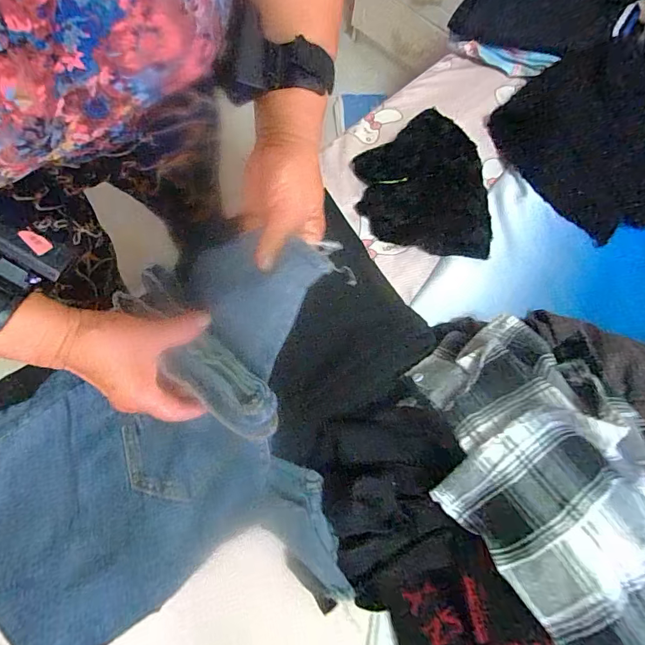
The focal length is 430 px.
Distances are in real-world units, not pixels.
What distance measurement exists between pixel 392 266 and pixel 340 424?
0.739 feet

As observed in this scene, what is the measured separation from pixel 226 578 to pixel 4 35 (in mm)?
492

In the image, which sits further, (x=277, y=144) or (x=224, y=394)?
(x=224, y=394)

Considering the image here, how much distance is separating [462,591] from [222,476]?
9.14 inches

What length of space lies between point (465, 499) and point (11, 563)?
1.328ft

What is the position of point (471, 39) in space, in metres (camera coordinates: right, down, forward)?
(0.254, -0.492, 0.707)

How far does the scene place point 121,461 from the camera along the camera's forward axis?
16.15 inches

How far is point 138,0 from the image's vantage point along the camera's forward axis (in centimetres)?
19.8

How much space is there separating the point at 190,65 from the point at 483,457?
1.212ft

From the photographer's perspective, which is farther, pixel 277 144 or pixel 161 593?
pixel 161 593

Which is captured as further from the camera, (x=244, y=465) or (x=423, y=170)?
(x=423, y=170)

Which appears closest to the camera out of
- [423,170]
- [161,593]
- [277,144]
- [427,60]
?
[277,144]

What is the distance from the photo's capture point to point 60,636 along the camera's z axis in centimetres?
38.5

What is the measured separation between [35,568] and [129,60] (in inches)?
16.95

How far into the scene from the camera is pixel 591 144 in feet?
2.218

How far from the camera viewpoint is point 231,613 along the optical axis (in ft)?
1.508

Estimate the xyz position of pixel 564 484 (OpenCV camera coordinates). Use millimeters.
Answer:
(184, 120, 361)

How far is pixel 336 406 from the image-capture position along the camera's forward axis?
48.1 centimetres

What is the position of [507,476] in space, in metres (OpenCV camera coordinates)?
(0.143, 0.118, 0.366)

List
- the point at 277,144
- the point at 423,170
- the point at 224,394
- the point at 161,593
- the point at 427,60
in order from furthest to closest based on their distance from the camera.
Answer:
1. the point at 427,60
2. the point at 423,170
3. the point at 161,593
4. the point at 224,394
5. the point at 277,144

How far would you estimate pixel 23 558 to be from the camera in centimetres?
38.7

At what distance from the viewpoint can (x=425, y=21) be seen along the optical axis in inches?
44.01

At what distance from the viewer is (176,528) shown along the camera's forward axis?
0.402 meters
